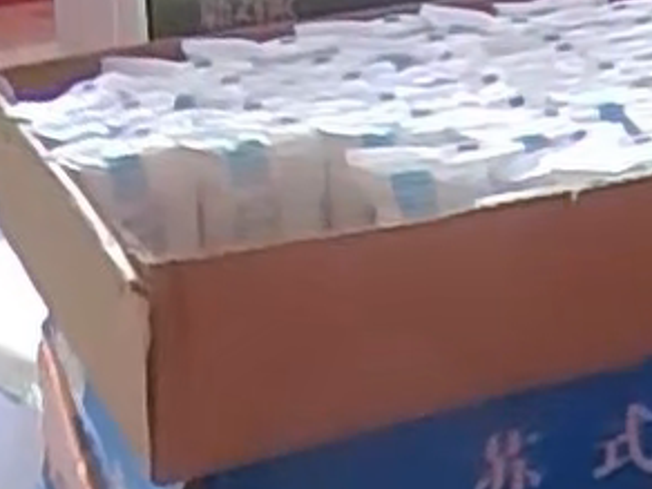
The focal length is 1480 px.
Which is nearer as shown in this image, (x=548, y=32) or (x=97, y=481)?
(x=97, y=481)

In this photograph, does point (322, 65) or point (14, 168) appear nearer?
point (14, 168)

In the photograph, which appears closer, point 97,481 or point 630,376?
point 630,376

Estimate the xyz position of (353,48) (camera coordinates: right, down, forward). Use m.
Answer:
(0.016, -0.114, 0.852)

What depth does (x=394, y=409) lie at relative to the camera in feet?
2.044

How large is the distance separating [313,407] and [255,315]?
0.048 metres

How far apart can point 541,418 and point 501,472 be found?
0.104ft

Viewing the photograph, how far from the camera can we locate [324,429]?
0.613 m

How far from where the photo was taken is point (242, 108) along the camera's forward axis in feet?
2.580

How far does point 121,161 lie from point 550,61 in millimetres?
268

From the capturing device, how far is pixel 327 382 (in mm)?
603

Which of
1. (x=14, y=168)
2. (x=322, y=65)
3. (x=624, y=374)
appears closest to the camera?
(x=624, y=374)

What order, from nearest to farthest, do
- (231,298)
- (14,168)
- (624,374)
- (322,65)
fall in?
(231,298) < (624,374) < (14,168) < (322,65)

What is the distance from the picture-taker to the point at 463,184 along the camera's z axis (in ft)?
2.316

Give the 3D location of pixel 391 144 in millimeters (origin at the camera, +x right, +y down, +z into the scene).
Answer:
(33, -50, 731)

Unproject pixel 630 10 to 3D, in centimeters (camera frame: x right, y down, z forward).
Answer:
(19.4, -14.9, 92.3)

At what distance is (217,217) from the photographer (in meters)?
0.722

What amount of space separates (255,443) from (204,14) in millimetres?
404

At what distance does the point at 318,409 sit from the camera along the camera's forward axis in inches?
23.90

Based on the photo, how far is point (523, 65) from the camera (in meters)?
0.834

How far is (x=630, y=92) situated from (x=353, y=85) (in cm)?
15.7

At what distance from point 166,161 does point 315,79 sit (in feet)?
0.431

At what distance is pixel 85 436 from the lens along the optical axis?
0.800 metres
